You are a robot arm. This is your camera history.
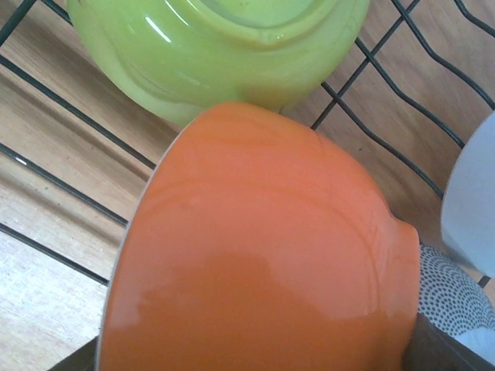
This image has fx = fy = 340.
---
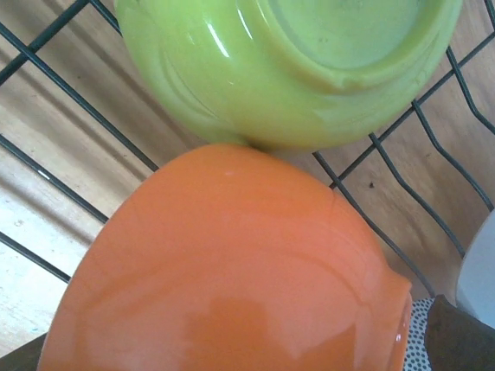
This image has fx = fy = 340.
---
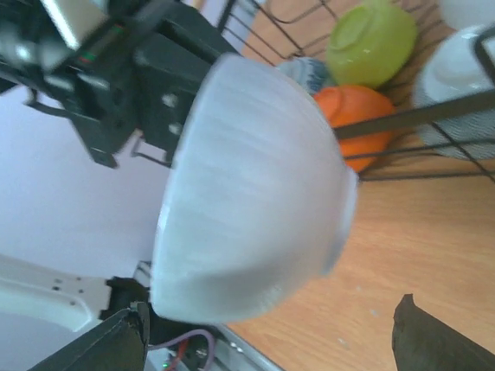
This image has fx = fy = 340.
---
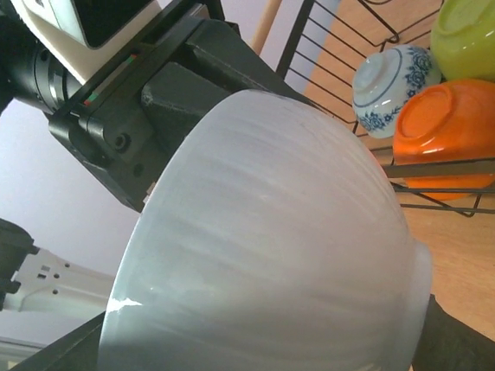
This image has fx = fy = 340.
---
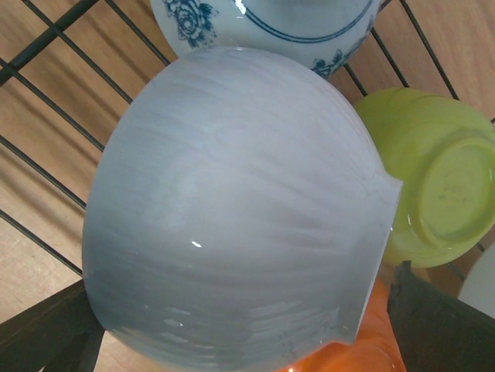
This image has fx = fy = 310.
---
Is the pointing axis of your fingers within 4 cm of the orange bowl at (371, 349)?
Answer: nope
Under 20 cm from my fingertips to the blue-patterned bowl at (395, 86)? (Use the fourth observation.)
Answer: nope
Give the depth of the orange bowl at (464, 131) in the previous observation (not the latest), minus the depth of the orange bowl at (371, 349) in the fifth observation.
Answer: 12.4 cm
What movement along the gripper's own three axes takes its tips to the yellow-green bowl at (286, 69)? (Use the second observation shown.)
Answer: 0.4 cm right / 6.5 cm up / 2.4 cm forward
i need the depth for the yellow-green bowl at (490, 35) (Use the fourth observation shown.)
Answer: 28.4 cm
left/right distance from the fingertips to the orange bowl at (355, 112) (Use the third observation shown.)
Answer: 8.6 cm right
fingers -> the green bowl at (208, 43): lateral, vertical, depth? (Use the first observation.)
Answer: 1.8 cm left / 7.1 cm up / 3.6 cm forward
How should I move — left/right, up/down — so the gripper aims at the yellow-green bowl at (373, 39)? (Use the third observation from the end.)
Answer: 11.2 cm right / 7.4 cm up
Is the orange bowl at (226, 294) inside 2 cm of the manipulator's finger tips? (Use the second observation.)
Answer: nope
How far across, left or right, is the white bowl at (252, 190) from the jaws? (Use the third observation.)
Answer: 0.5 cm left
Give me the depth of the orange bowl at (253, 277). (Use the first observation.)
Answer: 7.5 cm
